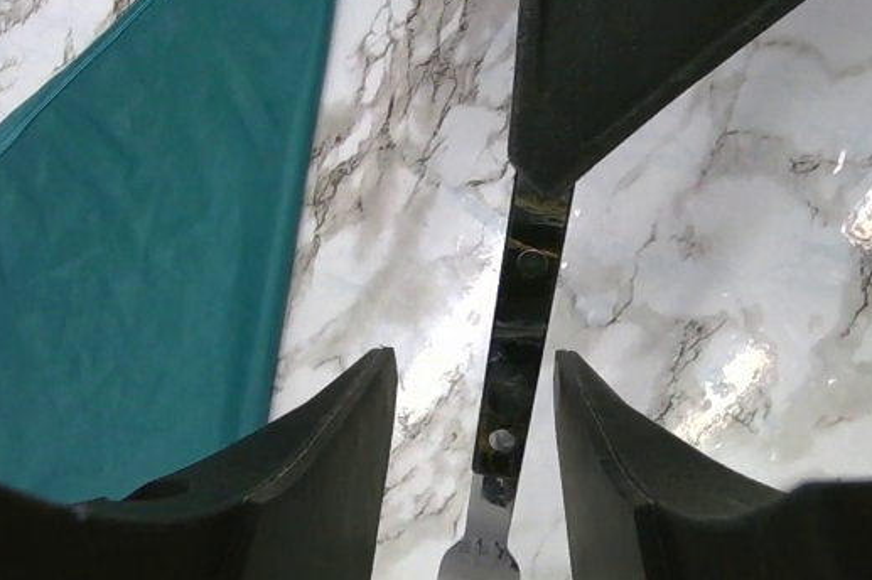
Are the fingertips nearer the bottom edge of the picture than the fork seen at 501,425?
no

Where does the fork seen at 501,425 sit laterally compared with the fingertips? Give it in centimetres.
0.6 to the right

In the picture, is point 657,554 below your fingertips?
yes

